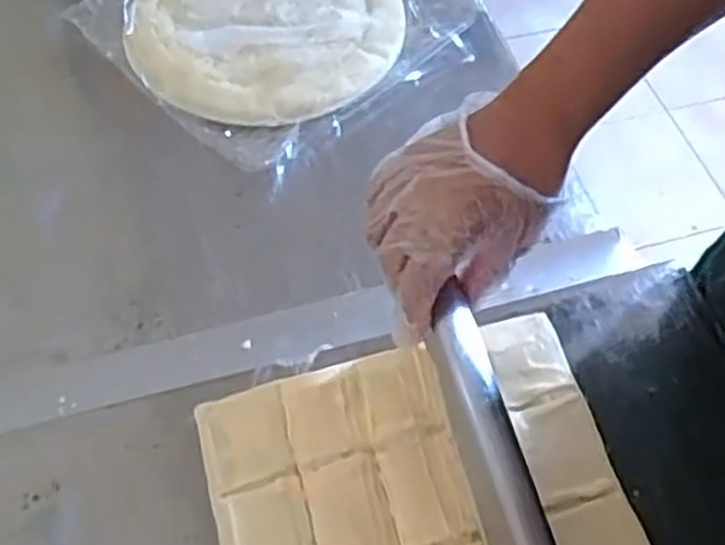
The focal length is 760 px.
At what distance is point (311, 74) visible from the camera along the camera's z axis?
2.330 ft

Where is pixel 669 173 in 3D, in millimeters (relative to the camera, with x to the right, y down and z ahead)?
(682, -222, 1679)

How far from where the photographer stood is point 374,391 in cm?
51.3

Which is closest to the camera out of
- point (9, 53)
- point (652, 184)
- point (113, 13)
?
point (113, 13)

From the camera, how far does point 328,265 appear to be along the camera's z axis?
2.115 ft

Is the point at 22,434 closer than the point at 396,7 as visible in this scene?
Yes

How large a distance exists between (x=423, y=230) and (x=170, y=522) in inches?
9.69

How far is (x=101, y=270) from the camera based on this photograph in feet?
2.136

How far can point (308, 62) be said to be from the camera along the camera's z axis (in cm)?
71.5

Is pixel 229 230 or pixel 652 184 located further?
pixel 652 184

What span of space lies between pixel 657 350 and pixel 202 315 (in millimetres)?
342

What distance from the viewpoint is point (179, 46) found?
0.732 metres

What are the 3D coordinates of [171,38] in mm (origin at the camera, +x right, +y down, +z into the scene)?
(-192, -235, 738)

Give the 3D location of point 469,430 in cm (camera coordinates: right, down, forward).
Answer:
(6.6, 9.6, 49.4)

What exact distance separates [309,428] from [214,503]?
2.78 inches

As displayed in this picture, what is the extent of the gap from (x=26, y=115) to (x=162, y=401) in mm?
495

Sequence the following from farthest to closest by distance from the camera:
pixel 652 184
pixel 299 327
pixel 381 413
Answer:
pixel 652 184 → pixel 299 327 → pixel 381 413

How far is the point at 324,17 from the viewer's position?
755mm

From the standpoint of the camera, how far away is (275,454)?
494mm

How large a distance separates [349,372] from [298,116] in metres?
0.287

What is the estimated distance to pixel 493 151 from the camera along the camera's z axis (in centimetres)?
42.4

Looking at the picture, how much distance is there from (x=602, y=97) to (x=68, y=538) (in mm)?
410
